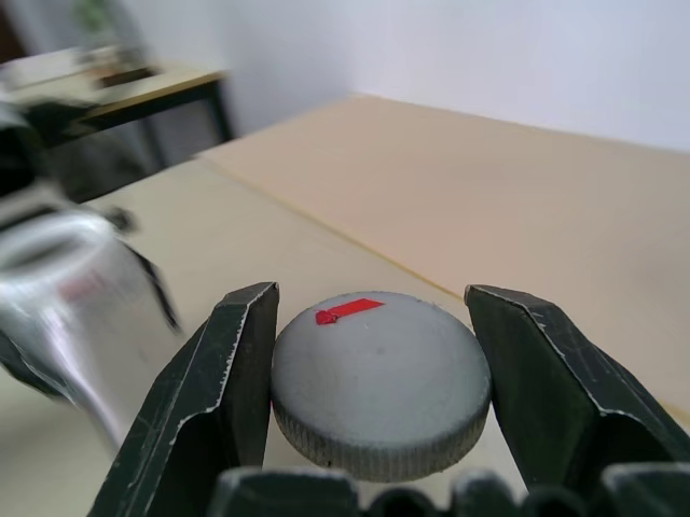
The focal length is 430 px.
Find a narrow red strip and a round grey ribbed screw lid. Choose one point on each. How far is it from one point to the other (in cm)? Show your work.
Narrow red strip: at (327, 317), depth ≈ 9.8 cm
Round grey ribbed screw lid: at (382, 379), depth ≈ 8.1 cm
Gap in the image plane ≈ 1.5 cm
Depth gap = 9.8 − 8.1 = 1.7 cm
Total distance = √(gap in the image plane² + depth gap²) = √(1.5² + 1.7²) = 2.3 cm
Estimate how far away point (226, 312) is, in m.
0.076
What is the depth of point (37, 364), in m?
0.140
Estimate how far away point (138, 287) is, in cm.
15.5
